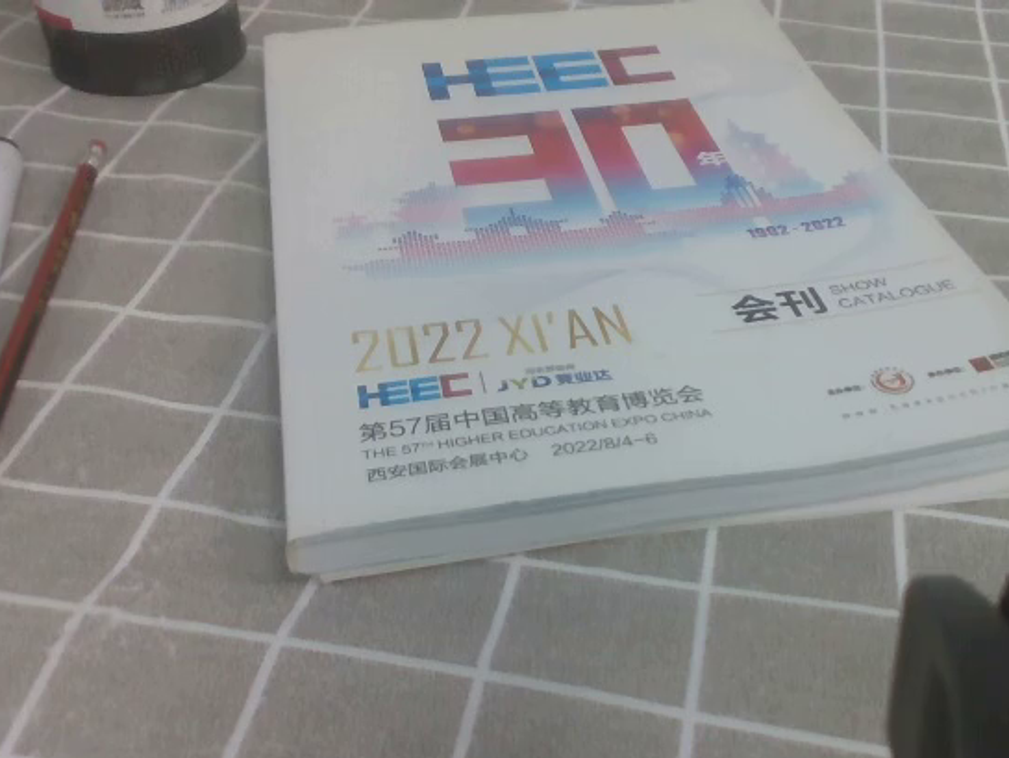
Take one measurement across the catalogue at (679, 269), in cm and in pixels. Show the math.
Physical span ≈ 21.2 cm
Opposite edges: (276, 310), (954, 242)
Span in pixels = √((954 - 276)² + (310 - 242)²) = 681 px
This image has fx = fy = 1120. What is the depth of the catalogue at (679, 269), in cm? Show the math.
Depth = focal length × physical span / span in pixels = 1120 × 21.2 / 681 = 34.9 cm
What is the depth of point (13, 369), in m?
0.331
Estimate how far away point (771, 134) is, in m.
0.411
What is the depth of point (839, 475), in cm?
28.8
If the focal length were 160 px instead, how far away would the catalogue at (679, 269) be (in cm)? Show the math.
Depth = focal length × physical span / span in pixels = 160 × 21.2 / 681 = 5.0 cm
